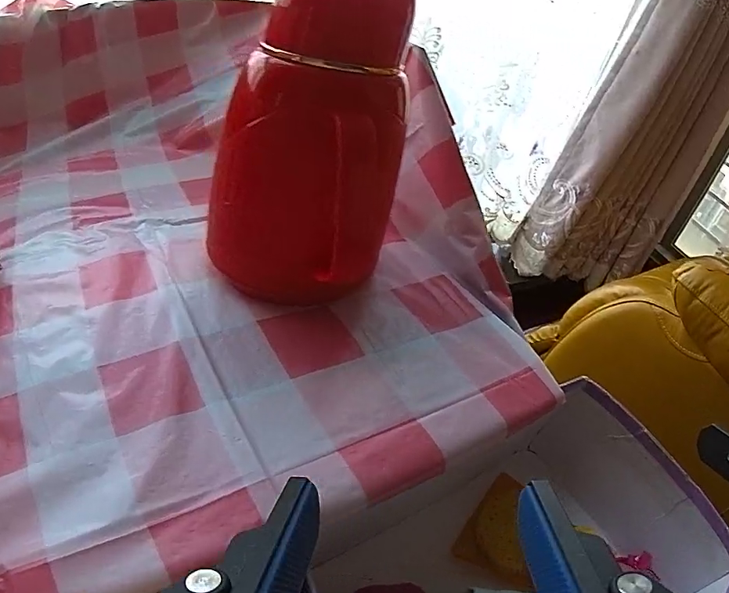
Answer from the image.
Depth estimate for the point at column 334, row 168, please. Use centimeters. 26.5
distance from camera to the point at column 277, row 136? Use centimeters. 27.0
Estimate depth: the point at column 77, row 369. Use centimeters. 26.0
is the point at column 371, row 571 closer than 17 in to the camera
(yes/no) yes
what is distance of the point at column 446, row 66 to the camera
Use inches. 33.6
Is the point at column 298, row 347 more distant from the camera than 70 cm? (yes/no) no
